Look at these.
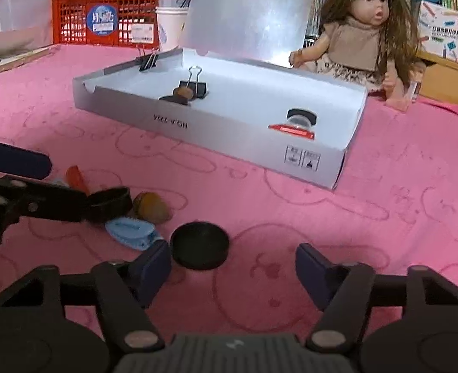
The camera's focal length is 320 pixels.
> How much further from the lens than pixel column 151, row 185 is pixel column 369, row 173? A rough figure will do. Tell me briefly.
Roughly 40 millimeters farther from the camera.
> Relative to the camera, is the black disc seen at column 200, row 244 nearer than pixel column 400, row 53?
yes
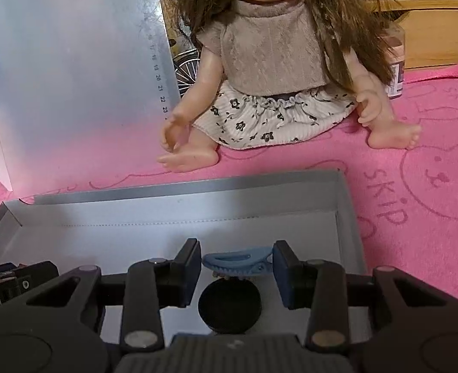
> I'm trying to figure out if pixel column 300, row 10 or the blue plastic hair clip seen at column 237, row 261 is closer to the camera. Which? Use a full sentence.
The blue plastic hair clip seen at column 237, row 261 is nearer the lens.
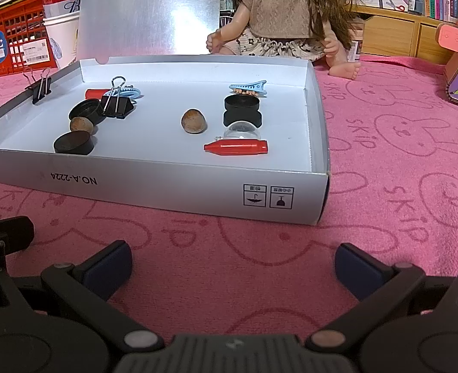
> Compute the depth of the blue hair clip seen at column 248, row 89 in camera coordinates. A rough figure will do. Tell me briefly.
Around 312 millimeters.
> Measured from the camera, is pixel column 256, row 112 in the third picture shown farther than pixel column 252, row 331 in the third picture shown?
yes
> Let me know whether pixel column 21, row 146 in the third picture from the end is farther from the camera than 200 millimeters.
yes
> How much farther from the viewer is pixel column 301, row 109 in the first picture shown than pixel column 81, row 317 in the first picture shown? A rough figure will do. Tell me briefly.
Just about 230 millimeters.
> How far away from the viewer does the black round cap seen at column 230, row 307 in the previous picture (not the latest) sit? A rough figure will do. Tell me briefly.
Approximately 161 millimeters.
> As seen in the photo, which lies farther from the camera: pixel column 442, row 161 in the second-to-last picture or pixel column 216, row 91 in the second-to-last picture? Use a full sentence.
Pixel column 216, row 91 in the second-to-last picture lies farther out.
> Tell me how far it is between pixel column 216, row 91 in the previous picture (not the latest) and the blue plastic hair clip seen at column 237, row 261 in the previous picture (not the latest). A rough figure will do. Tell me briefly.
Best guess: 174 millimeters.
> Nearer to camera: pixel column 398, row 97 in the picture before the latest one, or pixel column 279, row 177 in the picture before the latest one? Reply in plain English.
Pixel column 279, row 177 in the picture before the latest one, by the look of it.
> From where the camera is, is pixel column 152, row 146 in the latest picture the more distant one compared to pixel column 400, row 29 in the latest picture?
no
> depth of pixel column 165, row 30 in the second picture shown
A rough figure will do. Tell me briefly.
Its depth is about 273 millimeters.
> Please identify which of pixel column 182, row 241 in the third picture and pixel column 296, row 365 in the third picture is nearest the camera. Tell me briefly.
Pixel column 296, row 365 in the third picture is closest.
